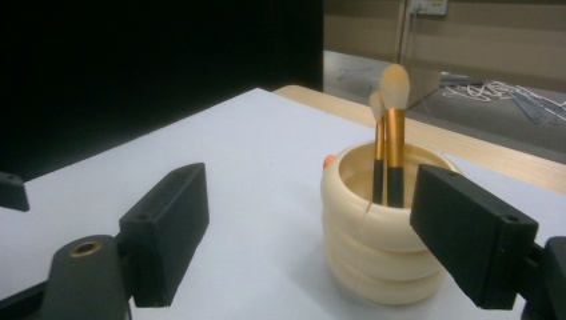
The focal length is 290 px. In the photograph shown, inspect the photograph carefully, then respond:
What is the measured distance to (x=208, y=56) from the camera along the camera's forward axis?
827 mm

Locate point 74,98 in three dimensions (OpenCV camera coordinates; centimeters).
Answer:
(-44.1, -13.4, 61.0)

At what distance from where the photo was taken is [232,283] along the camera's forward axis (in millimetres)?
254

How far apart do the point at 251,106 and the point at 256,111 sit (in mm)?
30

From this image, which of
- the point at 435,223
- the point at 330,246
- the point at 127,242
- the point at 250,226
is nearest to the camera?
the point at 127,242

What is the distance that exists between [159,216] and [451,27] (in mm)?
1678

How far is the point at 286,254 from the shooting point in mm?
274

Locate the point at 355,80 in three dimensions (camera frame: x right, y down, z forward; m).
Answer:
(0.603, -0.658, 2.363)

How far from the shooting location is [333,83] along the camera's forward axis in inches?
93.24

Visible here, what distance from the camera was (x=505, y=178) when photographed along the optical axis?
1.086ft

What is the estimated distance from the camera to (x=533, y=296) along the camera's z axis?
0.06 meters

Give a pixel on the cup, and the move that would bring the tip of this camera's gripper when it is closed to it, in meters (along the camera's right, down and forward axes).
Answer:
(378, 231), offset (0.050, 0.035, 0.064)

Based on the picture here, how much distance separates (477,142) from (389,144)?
0.29 m

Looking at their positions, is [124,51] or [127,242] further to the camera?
[124,51]

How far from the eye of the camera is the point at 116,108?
682mm

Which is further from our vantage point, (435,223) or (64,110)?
(64,110)

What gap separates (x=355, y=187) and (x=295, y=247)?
8.3 cm

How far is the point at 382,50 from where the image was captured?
167.2 cm
